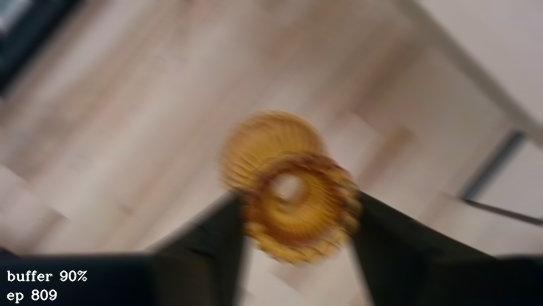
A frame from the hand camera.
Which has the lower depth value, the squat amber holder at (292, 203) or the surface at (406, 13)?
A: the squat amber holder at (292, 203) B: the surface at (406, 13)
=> A: the squat amber holder at (292, 203)
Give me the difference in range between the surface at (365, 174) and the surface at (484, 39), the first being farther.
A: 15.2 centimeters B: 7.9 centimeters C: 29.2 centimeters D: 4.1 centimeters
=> A: 15.2 centimeters
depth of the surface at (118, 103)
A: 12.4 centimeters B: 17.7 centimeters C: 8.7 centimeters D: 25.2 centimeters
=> D: 25.2 centimeters
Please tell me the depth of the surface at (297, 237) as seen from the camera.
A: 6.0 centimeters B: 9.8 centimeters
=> B: 9.8 centimeters
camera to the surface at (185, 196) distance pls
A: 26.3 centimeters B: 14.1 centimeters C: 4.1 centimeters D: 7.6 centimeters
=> A: 26.3 centimeters
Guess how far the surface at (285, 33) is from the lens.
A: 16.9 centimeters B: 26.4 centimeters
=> B: 26.4 centimeters
